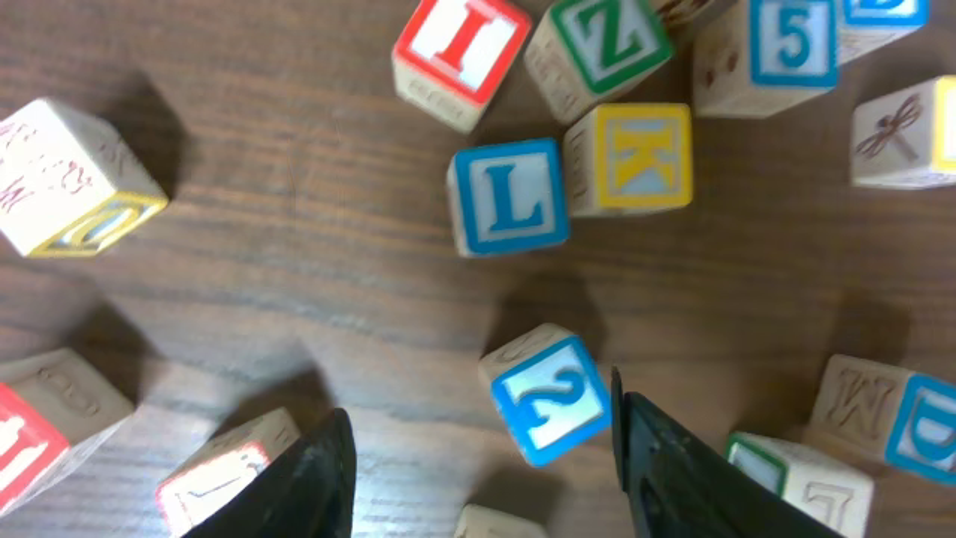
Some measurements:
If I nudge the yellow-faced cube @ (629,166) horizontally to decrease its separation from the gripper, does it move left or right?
Left
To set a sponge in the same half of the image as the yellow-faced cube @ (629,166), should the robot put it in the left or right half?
Right
